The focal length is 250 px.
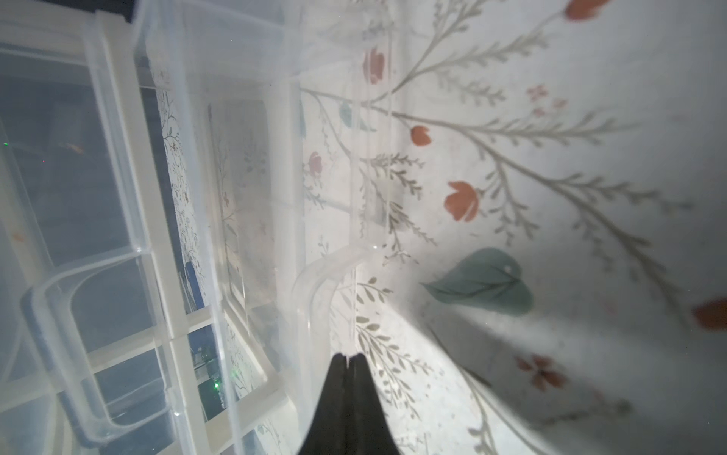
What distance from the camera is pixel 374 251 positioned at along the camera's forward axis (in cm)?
11.2

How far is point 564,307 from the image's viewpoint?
6.5 centimetres

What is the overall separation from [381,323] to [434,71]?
0.313 ft

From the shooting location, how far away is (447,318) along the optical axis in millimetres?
90

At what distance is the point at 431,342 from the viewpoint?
0.098m

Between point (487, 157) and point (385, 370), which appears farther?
point (385, 370)

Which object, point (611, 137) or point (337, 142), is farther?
point (337, 142)

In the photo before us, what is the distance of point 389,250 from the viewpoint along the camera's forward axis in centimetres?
10.5

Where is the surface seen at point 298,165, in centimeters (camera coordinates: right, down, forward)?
(-3.0, -3.0, 14.3)

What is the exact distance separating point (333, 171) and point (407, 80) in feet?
0.166

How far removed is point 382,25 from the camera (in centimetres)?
8.8

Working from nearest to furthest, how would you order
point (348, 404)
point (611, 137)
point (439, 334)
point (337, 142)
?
point (611, 137), point (348, 404), point (439, 334), point (337, 142)

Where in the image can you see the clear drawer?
[251, 178]

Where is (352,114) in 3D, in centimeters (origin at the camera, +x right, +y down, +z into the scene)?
(0.0, -4.2, 10.6)

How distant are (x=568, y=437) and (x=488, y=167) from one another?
72mm

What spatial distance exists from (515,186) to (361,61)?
0.229ft

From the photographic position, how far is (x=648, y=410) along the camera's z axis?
5.7 cm

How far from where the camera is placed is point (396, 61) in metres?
0.087
